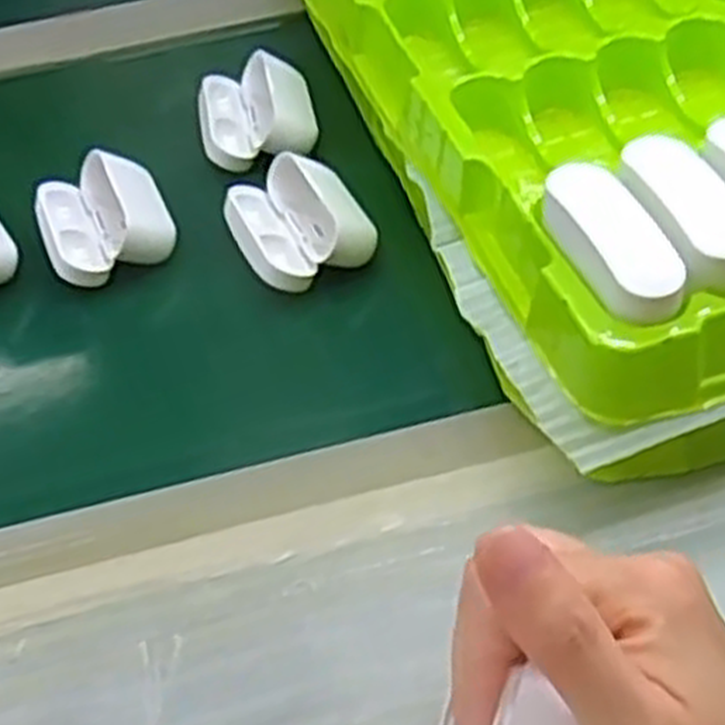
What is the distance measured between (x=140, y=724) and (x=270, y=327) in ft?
0.58

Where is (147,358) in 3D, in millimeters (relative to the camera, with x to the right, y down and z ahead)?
(-89, -2, 437)

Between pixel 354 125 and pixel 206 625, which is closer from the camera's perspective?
pixel 206 625

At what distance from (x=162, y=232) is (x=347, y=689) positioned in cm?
23.1

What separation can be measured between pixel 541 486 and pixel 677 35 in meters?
0.20

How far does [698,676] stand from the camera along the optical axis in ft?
0.72

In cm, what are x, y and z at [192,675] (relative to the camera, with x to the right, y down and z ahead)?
(-5.3, 9.8, 32.7)

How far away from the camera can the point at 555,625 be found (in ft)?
0.69

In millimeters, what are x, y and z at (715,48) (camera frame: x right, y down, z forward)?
(144, -128, 429)

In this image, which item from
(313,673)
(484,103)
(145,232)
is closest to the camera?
(313,673)

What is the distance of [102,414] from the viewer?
0.43 meters

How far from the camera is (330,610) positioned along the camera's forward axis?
1.096 ft

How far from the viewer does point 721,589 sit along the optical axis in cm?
32.5

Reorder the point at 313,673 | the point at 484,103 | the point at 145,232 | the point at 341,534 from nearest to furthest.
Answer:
the point at 313,673, the point at 341,534, the point at 484,103, the point at 145,232

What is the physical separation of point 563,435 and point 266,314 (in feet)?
0.52

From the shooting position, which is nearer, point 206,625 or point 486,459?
point 206,625

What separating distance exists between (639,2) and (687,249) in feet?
0.68

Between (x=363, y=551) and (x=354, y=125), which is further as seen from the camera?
(x=354, y=125)

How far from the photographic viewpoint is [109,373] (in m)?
0.43

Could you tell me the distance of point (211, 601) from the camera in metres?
0.34

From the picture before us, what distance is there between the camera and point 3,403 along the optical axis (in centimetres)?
42.2

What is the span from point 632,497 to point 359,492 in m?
0.10

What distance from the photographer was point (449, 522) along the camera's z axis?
0.35 metres
